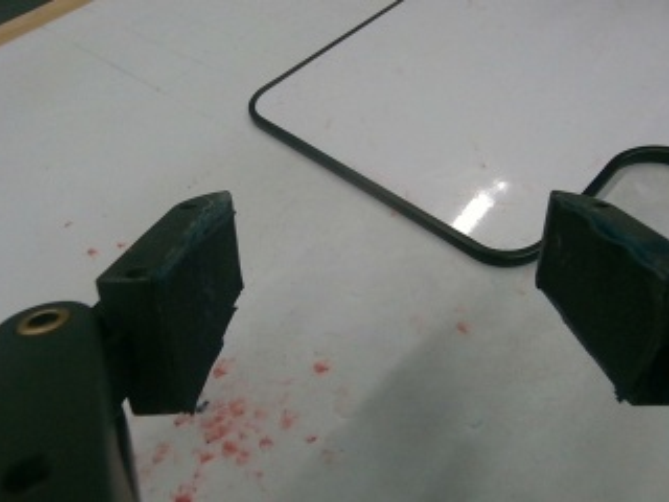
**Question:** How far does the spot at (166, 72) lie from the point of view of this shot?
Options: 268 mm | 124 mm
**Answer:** 268 mm

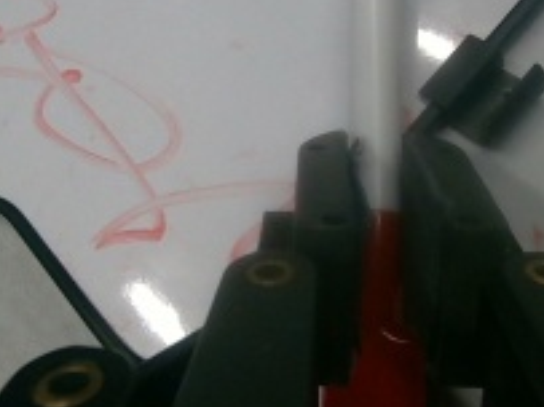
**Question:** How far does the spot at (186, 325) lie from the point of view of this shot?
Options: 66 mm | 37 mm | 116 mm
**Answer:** 116 mm

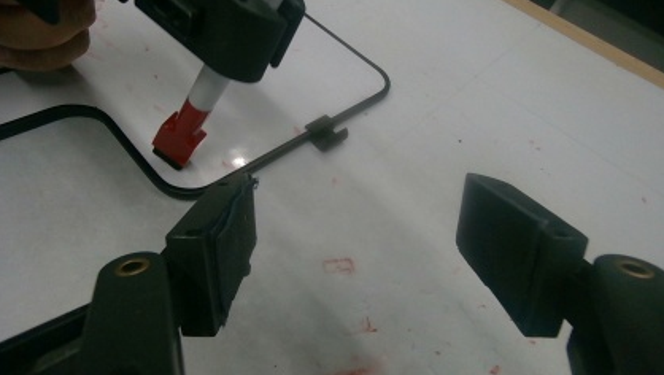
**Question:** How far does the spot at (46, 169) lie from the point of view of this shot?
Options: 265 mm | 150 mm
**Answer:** 150 mm

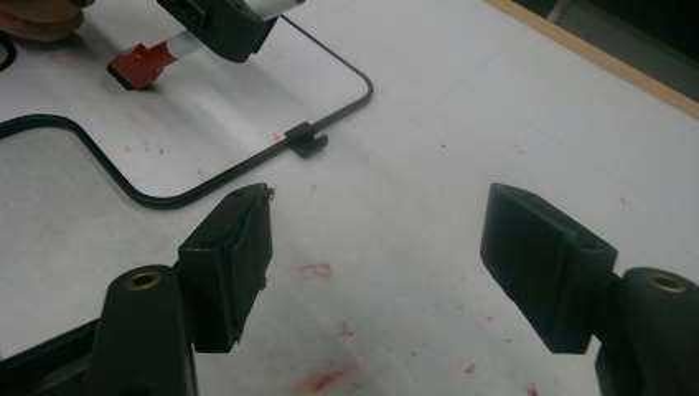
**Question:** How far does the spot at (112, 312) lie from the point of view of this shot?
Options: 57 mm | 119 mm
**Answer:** 57 mm

